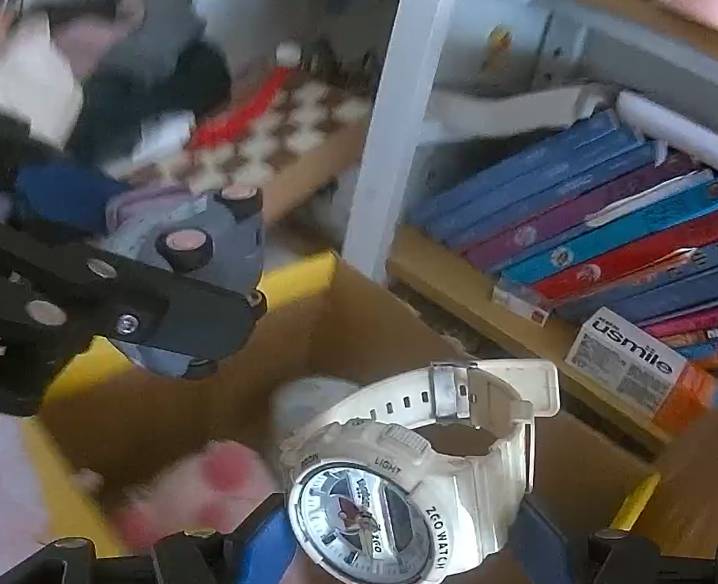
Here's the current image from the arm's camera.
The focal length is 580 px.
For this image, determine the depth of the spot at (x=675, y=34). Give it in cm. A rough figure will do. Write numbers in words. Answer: thirty-four centimetres
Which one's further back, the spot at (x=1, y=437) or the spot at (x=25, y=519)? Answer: the spot at (x=1, y=437)
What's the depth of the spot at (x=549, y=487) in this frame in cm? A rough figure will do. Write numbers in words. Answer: thirty centimetres
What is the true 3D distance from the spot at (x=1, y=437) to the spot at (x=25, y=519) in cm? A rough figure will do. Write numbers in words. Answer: seven centimetres
